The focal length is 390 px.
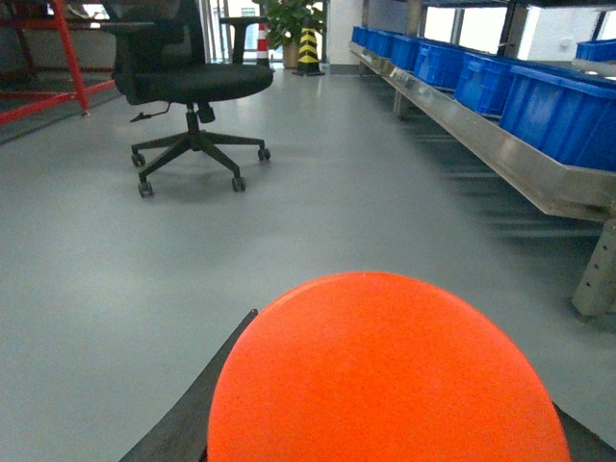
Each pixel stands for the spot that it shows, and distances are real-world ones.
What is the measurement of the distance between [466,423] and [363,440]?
18 mm

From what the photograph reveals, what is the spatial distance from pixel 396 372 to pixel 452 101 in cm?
144.2

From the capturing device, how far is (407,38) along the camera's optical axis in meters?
2.049

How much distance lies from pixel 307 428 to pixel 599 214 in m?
1.000

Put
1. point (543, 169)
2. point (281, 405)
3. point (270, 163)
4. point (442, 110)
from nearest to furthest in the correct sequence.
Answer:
1. point (281, 405)
2. point (543, 169)
3. point (442, 110)
4. point (270, 163)

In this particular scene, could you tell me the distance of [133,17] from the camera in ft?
4.849

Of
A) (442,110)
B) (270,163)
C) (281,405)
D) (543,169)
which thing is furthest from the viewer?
(270,163)

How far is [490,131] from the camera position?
3.515 ft

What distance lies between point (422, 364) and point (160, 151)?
7.078 feet

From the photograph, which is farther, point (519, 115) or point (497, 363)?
point (519, 115)

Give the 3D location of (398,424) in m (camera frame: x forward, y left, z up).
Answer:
(0.064, -0.014, -0.031)

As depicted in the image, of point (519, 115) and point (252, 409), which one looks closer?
point (252, 409)

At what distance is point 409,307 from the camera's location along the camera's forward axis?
0.256ft

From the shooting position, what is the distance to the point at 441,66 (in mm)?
1578

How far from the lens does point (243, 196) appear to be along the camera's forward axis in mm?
1547

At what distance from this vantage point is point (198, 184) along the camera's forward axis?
165.2 centimetres

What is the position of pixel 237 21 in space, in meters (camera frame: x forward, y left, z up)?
(1.674, 0.334, 0.948)

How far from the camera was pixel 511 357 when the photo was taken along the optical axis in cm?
7.6

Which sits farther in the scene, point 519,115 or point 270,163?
point 270,163

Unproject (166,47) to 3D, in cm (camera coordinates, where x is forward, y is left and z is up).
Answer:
(162.6, 62.6, 81.0)

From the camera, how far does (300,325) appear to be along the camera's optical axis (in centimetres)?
7.9

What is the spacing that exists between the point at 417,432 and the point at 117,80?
1731mm

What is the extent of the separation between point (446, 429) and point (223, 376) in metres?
0.042
